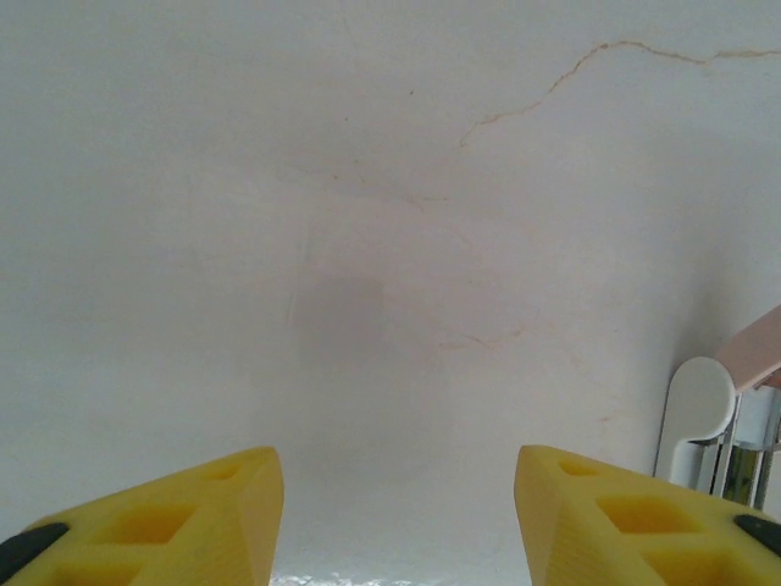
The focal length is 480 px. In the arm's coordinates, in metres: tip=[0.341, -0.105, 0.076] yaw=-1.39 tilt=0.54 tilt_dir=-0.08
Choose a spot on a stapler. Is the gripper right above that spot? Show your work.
Stapler: pixel (723, 409)
Going straight down, the gripper lands at: (370, 415)
Gap right in the image ≈ 0.102 m
Gap up in the image ≈ 0.003 m
Image right, in the arm's axes = (cos(yaw), sin(yaw)) = (cos(-1.39), sin(-1.39)) = (0.180, -0.984)
Image up, in the arm's axes = (-sin(yaw), cos(yaw)) = (0.984, 0.180)
Move = gap right × image right + gap up × image up = 0.102 × (0.180, -0.984) + 0.003 × (0.984, 0.180) = (0.021, -0.100) m
New position = tip + move = (0.341, -0.105) + (0.021, -0.100) = (0.362, -0.205) m
Length of the move = √(0.021² + (-0.100)²) = 0.102 m
Lined up (within 0.02 m)? 0.102 ≥ 0.02, so no
